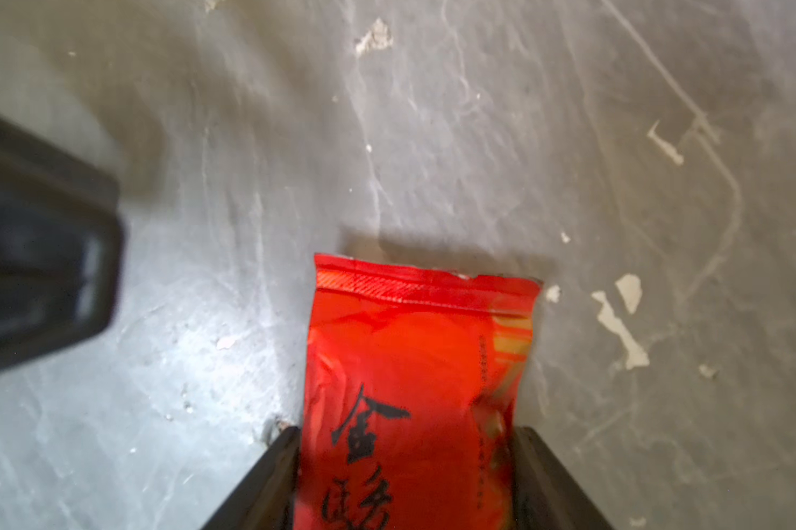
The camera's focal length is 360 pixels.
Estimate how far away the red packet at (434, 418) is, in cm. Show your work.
Actual span ≈ 4.9 cm
Edges: (305, 407), (511, 425)
Apparent span = √((511 - 305)² + (425 - 407)²) = 207 px
Depth = focal length · actual span / apparent span = 360 · 4.9 / 207 = 8.5 cm
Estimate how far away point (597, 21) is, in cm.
10.3
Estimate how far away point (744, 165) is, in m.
0.10
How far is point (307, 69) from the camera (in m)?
0.10
